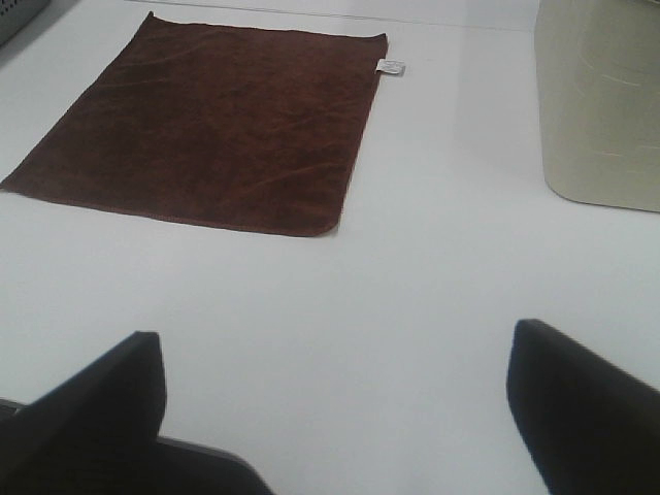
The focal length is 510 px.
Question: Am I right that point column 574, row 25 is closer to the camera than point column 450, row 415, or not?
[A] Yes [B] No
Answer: [B]

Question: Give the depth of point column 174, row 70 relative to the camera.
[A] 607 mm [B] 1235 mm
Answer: [A]

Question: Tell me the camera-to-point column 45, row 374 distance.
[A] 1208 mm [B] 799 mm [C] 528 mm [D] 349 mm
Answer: [D]

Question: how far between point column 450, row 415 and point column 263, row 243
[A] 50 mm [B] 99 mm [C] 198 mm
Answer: [C]

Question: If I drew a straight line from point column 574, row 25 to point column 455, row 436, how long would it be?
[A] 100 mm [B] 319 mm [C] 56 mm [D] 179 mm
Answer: [B]

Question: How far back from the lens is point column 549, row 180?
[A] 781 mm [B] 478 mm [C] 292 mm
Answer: [B]

